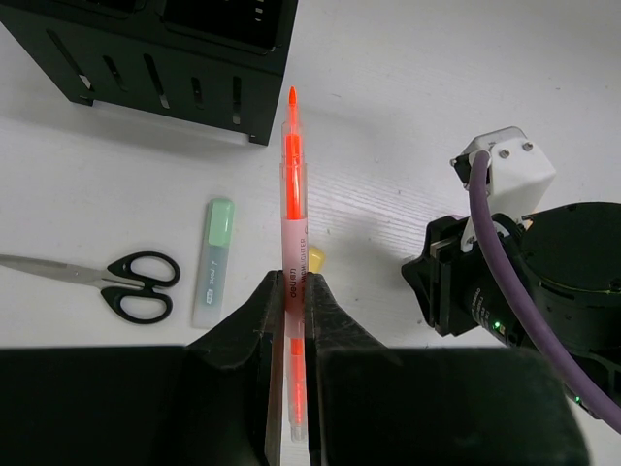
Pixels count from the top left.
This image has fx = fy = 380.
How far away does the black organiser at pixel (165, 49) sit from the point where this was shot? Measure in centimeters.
25.0 centimeters.
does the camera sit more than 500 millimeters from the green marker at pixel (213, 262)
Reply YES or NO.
NO.
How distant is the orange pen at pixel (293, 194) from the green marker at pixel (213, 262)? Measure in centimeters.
23.4 centimeters.
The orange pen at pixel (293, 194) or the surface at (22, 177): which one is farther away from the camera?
The surface at (22, 177).
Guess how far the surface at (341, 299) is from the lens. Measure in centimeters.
37.6 centimeters.
